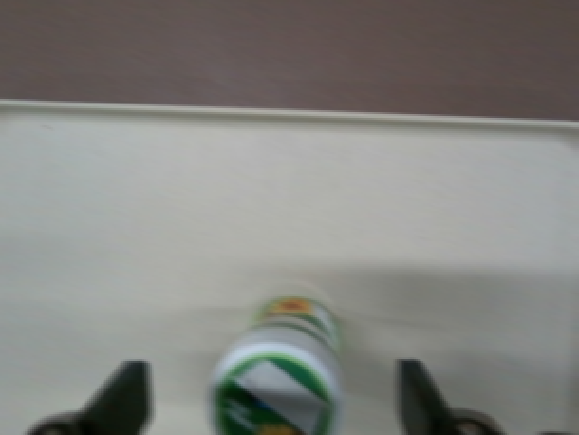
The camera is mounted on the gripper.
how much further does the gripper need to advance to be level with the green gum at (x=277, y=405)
About 0.4 in.

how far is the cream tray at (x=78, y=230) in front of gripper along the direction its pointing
About 4.2 in.

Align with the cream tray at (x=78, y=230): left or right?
Left.

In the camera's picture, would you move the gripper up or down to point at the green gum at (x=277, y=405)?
Down.

